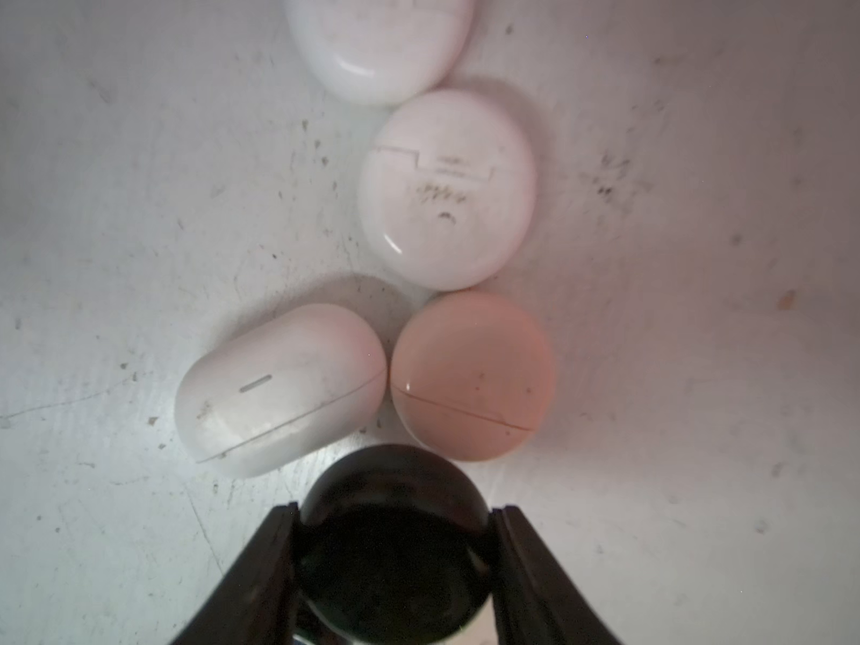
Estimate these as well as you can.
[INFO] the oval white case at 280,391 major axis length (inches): 2.5
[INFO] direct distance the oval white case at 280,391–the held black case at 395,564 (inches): 2.0
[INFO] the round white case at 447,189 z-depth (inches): 3.7
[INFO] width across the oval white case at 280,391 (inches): 1.5
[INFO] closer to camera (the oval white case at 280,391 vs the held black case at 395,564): held black case
